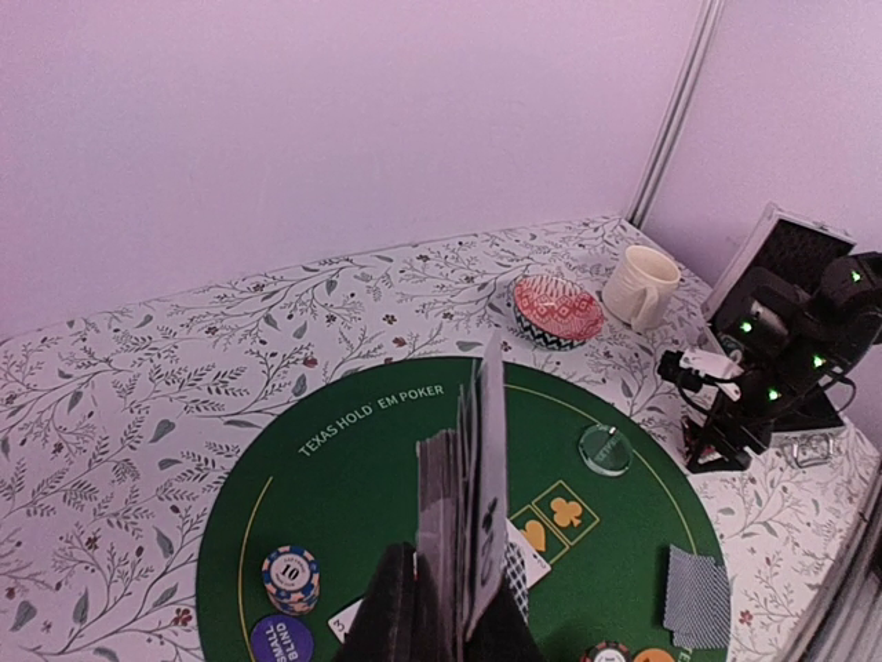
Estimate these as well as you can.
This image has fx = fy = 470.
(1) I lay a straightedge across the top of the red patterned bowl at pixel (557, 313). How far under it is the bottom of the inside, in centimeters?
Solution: 4.2cm
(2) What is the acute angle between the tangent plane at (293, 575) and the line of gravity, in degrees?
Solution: 89°
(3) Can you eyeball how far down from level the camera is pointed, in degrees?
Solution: 42°
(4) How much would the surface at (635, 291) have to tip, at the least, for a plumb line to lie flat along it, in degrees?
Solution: 3°
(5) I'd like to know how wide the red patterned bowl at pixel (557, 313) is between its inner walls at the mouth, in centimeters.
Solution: 11.0cm
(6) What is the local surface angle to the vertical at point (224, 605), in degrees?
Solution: 90°
